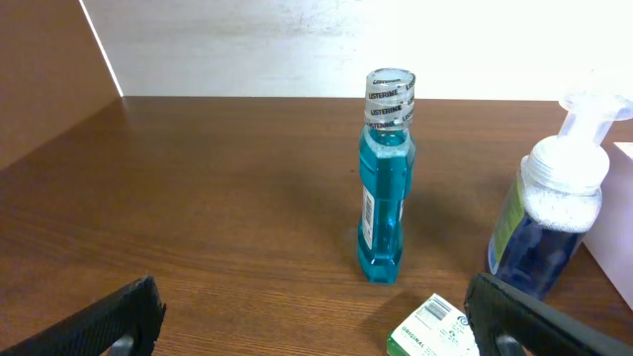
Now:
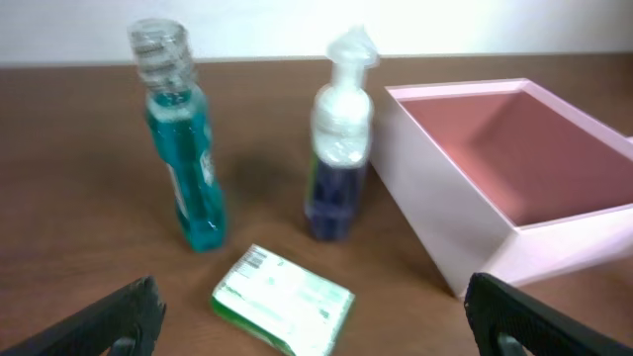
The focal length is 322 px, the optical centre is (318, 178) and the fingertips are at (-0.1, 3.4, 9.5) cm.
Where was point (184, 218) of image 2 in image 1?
[367, 248]
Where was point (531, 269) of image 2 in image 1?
out of view
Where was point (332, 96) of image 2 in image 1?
[555, 148]
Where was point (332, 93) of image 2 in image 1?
[556, 145]
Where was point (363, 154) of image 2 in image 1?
[592, 218]
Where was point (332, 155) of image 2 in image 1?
[547, 213]
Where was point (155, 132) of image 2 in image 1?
[363, 164]
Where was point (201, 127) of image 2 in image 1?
[410, 167]
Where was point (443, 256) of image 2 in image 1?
out of view
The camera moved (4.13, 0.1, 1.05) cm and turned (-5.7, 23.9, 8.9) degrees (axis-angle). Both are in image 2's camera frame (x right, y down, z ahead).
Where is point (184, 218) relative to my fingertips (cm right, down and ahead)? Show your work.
Match in image 1: (367, 248)
Lens distortion: small
With the camera's turn undone = (367, 248) rotated by (5.7, -23.9, -8.9) degrees = (239, 218)
Parallax in x = 239 - 184 = 55 px
Pixels from centre = 239 - 318 = -79 px
Depth = (focal length * move right - pixels from centre * move ahead) / parallax = (322 * 4.13 - (-79) * 1.05) / 55 = (1329.86 - (-82.95)) / 55 = 1412.81 / 55 = 25.7 cm
Right of the camera = (x - centre x) * depth / focal length = (184 - 318) * 25.7 / 322 = -10.7 cm
Down from the camera = (y - centre y) * depth / focal length = (218 - 178) * 25.7 / 322 = 3.2 cm
Offset = (right, down, depth) - fingertips = (-10.7, 3.2, 25.7) - (-0.1, 3.4, 9.5) = (-10.6, -0.2, 16.2) cm
Would the fingertips close on that exact spot? no
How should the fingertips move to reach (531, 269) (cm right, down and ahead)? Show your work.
Match in image 1: out of view, so can't triangulate
Estimated depth ~ 25.6 cm
Right of the camera ~ 17.2 cm
Down from the camera ~ 7.3 cm
Offset = (right, down, depth) - fingertips = (17.2, 7.3, 25.6) - (-0.1, 3.4, 9.5) = (17.3, 3.9, 16.1) cm
Would the fingertips close on that exact spot? no
